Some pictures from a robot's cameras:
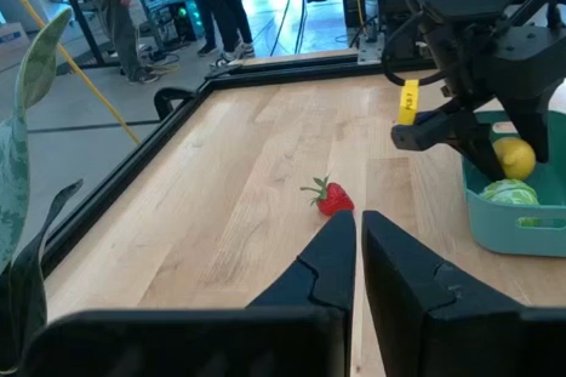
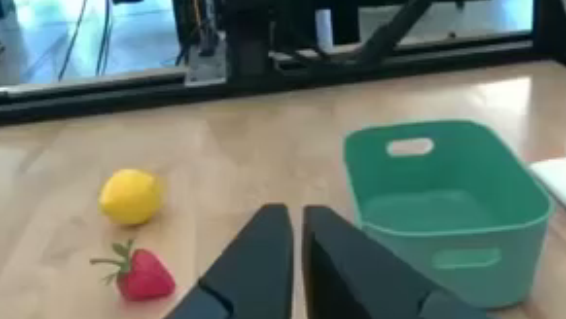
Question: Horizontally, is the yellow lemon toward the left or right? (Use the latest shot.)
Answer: left

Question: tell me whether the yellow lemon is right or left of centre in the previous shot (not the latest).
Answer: right

